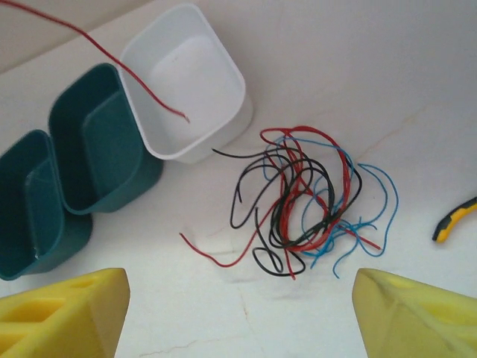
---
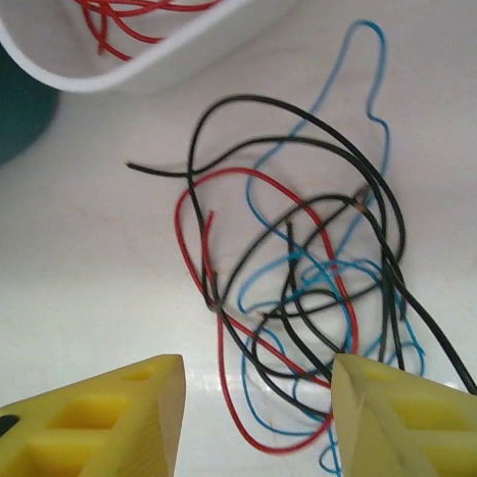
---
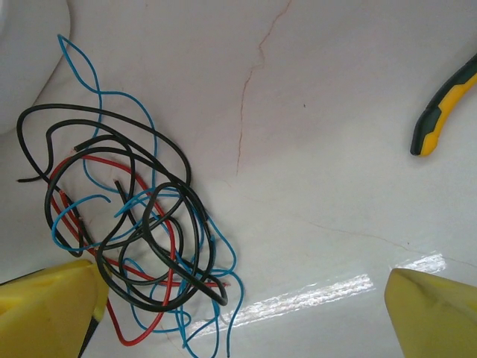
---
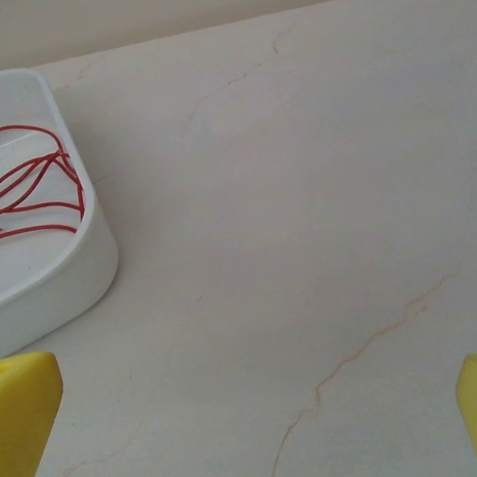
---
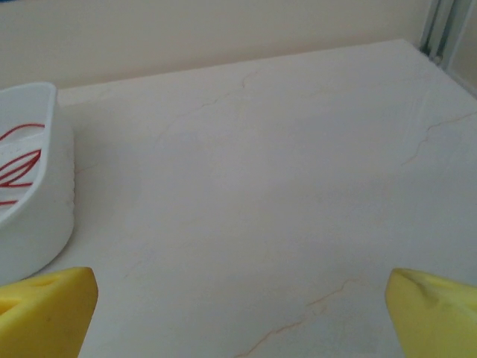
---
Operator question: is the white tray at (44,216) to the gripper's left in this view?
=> yes
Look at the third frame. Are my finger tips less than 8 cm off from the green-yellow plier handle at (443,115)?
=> no
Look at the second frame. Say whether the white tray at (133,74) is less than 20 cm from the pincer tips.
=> yes
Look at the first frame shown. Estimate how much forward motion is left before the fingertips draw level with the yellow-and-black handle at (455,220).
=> ~17.0 cm
